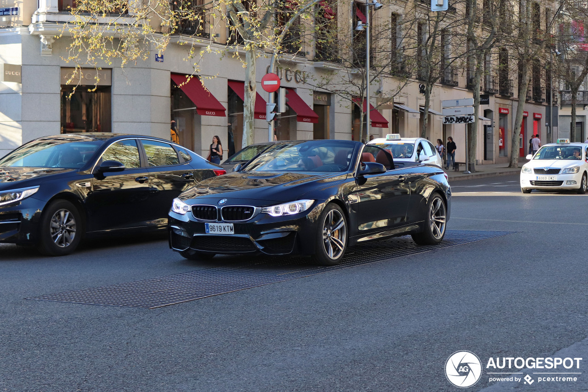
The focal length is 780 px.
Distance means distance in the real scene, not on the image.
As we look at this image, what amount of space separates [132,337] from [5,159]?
637cm

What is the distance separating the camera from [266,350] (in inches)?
191

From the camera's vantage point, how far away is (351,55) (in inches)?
1389

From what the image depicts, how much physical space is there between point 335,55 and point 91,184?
25.4 metres

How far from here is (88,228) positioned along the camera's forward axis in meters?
9.90

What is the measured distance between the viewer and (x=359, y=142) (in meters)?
9.57

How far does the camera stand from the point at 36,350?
4.90 meters

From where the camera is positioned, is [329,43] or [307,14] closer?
[307,14]

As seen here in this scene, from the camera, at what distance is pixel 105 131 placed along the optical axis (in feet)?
83.6

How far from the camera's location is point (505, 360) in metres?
4.54

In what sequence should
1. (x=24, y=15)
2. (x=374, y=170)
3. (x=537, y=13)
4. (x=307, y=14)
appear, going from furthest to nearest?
(x=537, y=13)
(x=307, y=14)
(x=24, y=15)
(x=374, y=170)

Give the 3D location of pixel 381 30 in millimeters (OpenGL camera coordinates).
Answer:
(4114, 7775, -36500)

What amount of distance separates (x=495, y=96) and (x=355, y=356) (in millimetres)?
50095

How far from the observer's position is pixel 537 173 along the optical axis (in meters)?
21.9

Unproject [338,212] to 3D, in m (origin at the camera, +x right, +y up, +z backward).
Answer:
(0.49, -0.18, -8.55)

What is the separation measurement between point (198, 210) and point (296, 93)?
2496 centimetres

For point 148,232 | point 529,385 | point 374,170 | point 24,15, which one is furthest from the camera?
point 24,15

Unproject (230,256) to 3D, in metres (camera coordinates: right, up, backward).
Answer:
(-0.77, -0.72, -9.35)

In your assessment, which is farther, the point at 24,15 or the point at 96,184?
the point at 24,15

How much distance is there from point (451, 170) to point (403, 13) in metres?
8.83

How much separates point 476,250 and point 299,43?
22.3 m

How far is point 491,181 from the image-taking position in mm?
32094

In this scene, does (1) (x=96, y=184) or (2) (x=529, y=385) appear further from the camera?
(1) (x=96, y=184)
